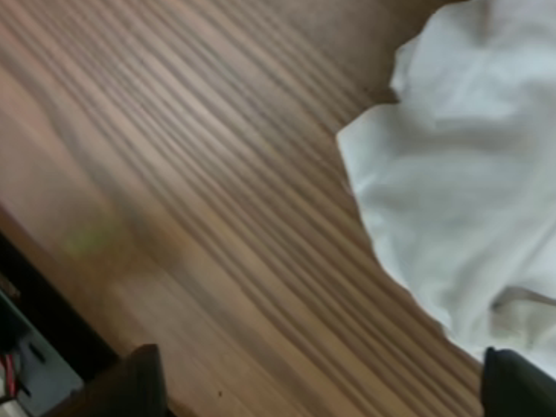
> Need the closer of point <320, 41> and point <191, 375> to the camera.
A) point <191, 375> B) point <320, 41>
B
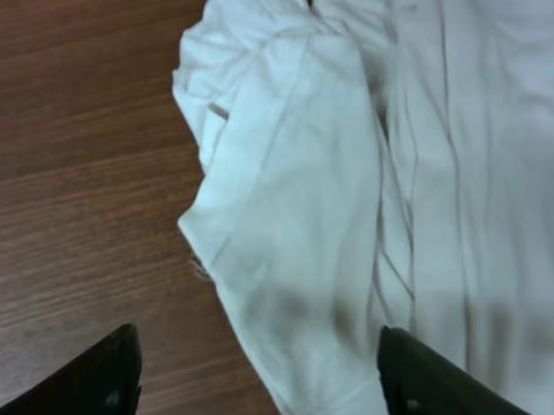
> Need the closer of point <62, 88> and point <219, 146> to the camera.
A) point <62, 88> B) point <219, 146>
B
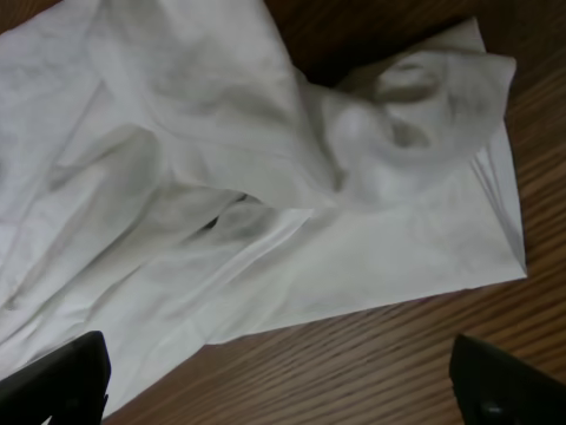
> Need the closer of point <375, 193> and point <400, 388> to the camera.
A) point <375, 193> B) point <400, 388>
A
